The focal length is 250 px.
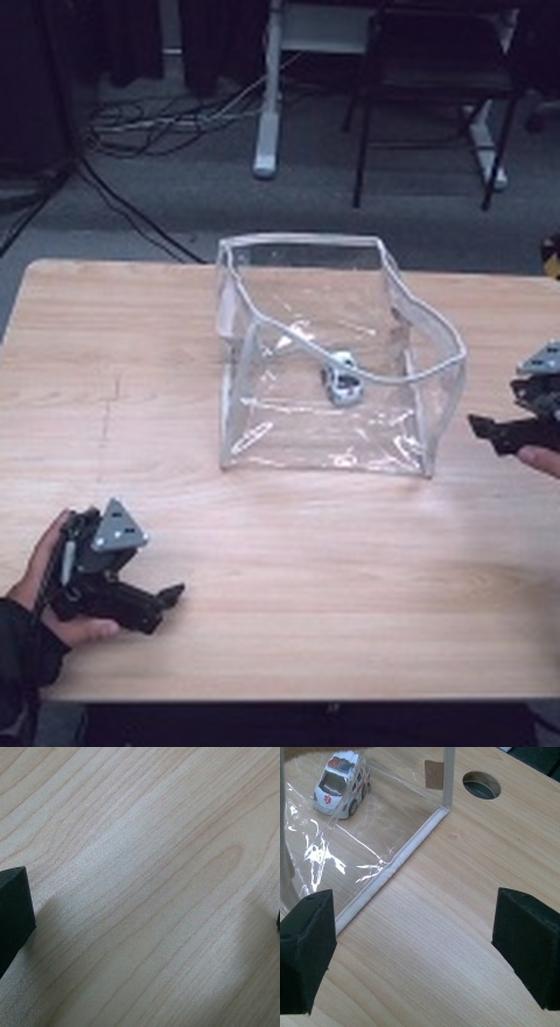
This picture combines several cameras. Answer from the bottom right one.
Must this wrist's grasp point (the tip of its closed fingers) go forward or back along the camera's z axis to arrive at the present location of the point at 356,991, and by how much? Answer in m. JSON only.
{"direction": "forward", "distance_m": 0.071}

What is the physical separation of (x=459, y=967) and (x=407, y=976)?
0.142 ft

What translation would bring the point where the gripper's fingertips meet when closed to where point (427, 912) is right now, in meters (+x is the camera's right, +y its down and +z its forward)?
(0.009, 0.014, 0.113)

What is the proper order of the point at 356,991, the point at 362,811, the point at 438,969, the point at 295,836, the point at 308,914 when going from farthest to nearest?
the point at 362,811
the point at 295,836
the point at 438,969
the point at 356,991
the point at 308,914

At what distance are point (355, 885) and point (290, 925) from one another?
0.503 feet

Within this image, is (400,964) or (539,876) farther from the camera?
(539,876)

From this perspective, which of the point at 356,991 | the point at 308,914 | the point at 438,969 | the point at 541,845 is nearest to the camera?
the point at 308,914

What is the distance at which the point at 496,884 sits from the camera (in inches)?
10.10

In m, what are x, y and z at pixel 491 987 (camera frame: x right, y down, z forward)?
(0.057, 0.081, 0.208)

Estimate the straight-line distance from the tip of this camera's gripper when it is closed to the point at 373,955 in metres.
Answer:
0.103

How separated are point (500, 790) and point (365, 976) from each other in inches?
10.62

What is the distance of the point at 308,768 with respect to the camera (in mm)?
271

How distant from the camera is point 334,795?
229 mm

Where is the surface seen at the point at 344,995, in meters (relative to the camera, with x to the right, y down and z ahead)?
(-0.055, 0.079, 0.180)

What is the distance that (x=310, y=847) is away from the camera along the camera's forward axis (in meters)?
0.227

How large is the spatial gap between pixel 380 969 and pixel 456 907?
8.7 centimetres

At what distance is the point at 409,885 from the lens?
233mm

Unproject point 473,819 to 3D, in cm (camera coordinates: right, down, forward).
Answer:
(5.8, -7.5, 29.0)

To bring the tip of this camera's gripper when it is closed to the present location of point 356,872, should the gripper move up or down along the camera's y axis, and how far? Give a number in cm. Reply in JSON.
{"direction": "up", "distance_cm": 2.2}

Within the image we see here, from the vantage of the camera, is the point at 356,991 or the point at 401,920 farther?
the point at 401,920

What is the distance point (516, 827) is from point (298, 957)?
288 mm

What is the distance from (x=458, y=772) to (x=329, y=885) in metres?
0.219

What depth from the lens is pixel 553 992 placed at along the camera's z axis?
75 mm

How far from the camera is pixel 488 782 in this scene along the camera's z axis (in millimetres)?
336

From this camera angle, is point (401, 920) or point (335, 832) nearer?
point (401, 920)

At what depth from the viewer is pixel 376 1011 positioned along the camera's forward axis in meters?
0.180

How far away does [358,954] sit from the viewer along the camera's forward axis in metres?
0.195
